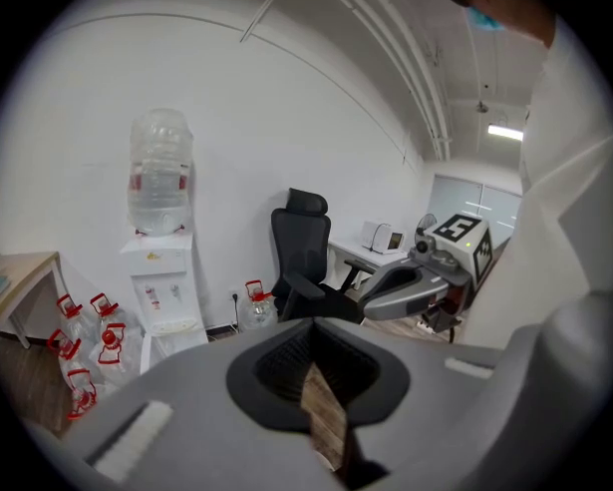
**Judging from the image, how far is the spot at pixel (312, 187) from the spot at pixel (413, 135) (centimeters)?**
roughly 270 cm

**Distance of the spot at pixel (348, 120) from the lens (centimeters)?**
roughly 114 cm

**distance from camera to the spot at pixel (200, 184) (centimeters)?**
roughly 68 cm

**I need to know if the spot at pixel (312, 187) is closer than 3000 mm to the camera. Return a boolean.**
true

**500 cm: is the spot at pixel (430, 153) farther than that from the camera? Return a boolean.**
false

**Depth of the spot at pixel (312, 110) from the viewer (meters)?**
roughly 0.92 m

